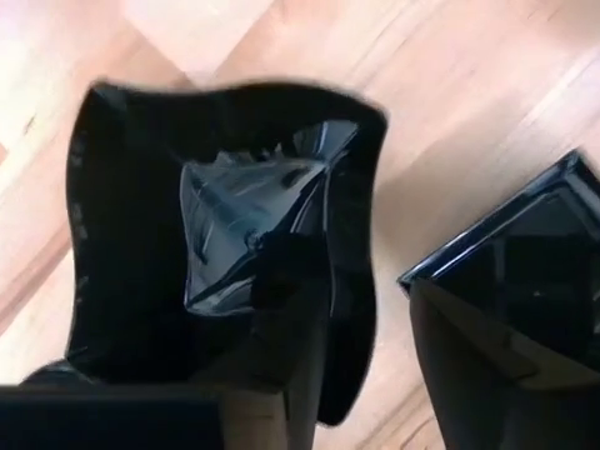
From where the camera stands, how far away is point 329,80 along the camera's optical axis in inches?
5.36

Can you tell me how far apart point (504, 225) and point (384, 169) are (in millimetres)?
42

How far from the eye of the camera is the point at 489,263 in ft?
0.383

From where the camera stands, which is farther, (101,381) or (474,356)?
(101,381)

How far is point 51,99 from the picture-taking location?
160mm

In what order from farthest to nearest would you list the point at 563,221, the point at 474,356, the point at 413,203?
the point at 413,203, the point at 563,221, the point at 474,356

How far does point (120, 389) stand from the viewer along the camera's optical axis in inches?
1.43

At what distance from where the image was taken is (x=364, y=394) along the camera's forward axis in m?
0.139

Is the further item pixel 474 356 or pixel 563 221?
pixel 563 221

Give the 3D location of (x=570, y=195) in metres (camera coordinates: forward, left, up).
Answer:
(0.109, -0.078, 0.008)

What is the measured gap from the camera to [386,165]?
13.3cm

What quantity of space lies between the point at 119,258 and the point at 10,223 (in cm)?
5.6

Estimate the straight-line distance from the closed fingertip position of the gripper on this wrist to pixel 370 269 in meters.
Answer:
0.026

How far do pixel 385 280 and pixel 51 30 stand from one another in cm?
15.4

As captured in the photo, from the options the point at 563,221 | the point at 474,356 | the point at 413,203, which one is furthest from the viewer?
the point at 413,203

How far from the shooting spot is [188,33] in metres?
0.147

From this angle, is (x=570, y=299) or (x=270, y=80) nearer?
(x=570, y=299)

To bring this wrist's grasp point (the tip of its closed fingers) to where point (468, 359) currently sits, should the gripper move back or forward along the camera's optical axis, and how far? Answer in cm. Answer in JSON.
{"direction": "back", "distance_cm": 4.1}

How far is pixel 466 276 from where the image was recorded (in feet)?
0.387

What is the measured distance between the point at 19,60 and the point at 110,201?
0.233 ft

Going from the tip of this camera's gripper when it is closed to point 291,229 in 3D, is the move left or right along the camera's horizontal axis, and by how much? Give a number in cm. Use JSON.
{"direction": "left", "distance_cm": 2.2}

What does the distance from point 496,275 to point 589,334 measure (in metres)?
0.032

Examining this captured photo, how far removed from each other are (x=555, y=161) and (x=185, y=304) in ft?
0.423

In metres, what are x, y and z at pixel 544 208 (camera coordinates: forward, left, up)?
(0.112, -0.071, 0.005)

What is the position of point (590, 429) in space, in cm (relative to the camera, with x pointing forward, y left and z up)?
(3.9, -3.0, -2.1)

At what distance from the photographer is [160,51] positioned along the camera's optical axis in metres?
0.149

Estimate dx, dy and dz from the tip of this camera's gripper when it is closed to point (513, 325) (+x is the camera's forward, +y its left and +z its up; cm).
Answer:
(0.8, -4.4, -1.2)
